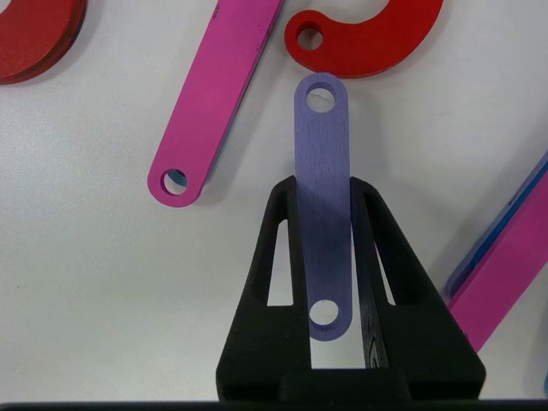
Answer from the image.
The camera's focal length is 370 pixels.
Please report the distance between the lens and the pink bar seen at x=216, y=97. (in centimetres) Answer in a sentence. The z-distance from the camera to the pink bar seen at x=216, y=97 is 13.2 centimetres.
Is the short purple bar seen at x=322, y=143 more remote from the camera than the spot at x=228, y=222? Nope
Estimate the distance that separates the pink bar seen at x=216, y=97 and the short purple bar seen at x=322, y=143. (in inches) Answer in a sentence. Measured point to point, the pink bar seen at x=216, y=97 and the short purple bar seen at x=322, y=143 are 1.7 inches apart.
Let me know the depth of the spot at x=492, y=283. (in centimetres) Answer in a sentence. From where the picture was taken, the spot at x=492, y=283 is about 13.8 centimetres away.
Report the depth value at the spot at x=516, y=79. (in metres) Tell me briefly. The depth of the spot at x=516, y=79 is 0.137 metres.
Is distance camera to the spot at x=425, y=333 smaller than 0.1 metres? Yep
